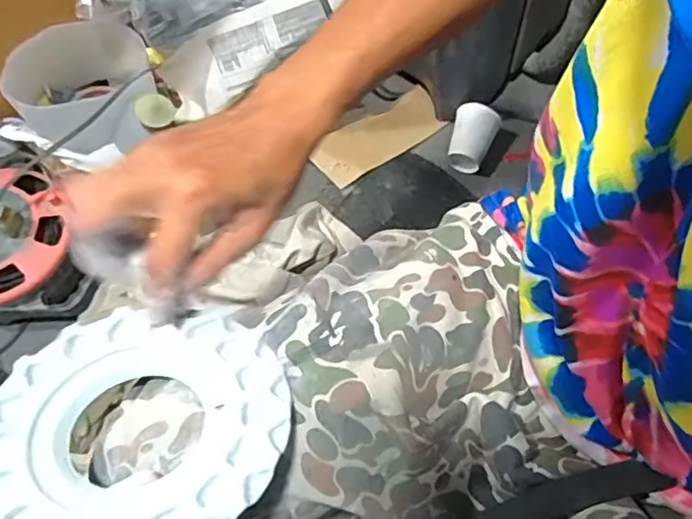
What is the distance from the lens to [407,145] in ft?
3.231

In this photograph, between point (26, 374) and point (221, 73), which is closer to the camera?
point (26, 374)

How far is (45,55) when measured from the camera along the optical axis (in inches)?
33.33

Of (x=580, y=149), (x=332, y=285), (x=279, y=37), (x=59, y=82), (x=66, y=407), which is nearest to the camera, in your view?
(x=580, y=149)

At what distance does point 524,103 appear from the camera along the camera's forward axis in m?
1.002

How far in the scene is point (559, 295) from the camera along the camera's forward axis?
1.122 feet

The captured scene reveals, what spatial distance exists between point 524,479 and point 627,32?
31.2 cm

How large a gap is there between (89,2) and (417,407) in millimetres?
663

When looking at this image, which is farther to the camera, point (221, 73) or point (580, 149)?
point (221, 73)

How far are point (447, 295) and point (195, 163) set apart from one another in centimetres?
19.0

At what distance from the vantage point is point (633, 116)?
0.812 ft

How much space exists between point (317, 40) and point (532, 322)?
237 millimetres

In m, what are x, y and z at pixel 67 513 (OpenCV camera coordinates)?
(-0.138, 0.127, 0.313)

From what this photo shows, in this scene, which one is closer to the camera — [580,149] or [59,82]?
[580,149]

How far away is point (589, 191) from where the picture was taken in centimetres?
28.4

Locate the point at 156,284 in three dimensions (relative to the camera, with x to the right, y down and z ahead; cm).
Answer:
(-10.9, 1.5, 36.6)

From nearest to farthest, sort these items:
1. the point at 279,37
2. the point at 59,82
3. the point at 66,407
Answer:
the point at 66,407 → the point at 279,37 → the point at 59,82

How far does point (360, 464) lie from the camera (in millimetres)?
394

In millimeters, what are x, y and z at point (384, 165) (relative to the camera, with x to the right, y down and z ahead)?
(63, -148, 937)

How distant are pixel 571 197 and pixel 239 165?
190 millimetres

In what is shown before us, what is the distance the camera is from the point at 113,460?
0.354 meters

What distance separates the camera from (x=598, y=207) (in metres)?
0.281

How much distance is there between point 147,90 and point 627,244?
676mm
